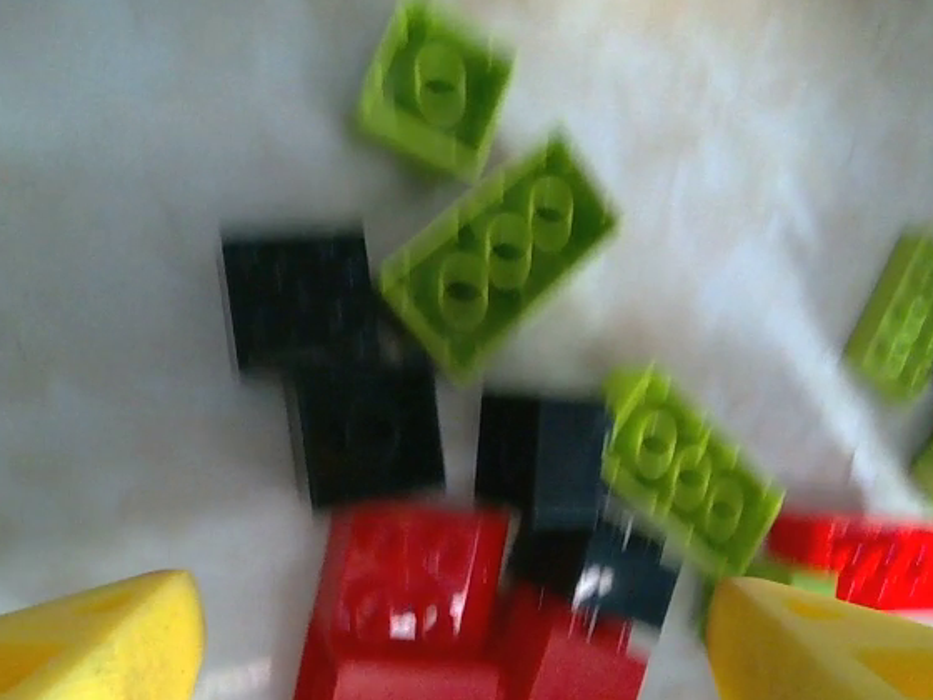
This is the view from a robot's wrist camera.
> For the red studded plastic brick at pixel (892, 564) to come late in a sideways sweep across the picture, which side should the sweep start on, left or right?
Left
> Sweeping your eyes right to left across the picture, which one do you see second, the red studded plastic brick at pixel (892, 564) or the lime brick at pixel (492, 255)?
The lime brick
